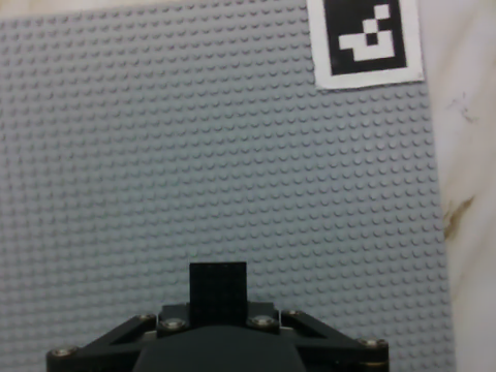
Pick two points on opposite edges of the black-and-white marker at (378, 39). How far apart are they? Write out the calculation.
Real size ≈ 7.0 cm
Edges: (312, 46), (418, 36)
Size in the image = √((418 - 312)² + (46 - 36)²) = 106 px
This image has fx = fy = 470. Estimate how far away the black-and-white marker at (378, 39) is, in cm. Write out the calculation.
Distance = focal length × real size / size in the image = 470 × 7.0 / 106 = 31.0 cm
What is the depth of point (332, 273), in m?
0.304
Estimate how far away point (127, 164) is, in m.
0.299
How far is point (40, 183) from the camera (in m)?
0.296
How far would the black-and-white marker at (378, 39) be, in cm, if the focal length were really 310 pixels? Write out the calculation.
Distance = focal length × real size / size in the image = 310 × 7.0 / 106 = 20.5 cm
